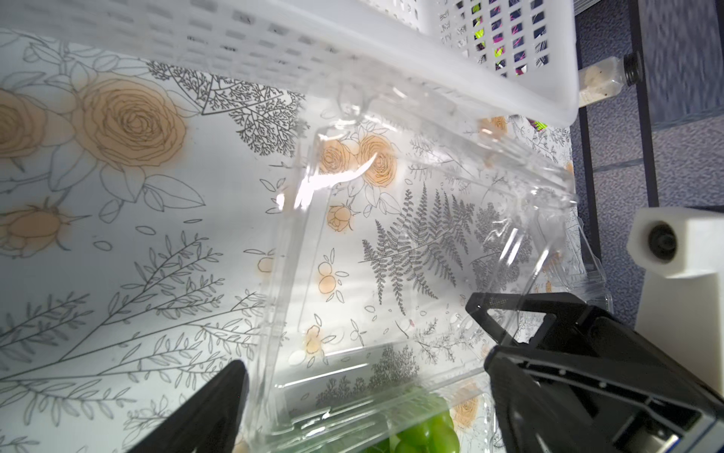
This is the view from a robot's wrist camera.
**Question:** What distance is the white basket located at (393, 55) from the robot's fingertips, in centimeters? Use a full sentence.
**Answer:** Measured at the fingertips, my distance to the white basket is 10.1 cm.

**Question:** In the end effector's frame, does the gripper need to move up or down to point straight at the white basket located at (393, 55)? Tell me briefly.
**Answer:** Shift up.

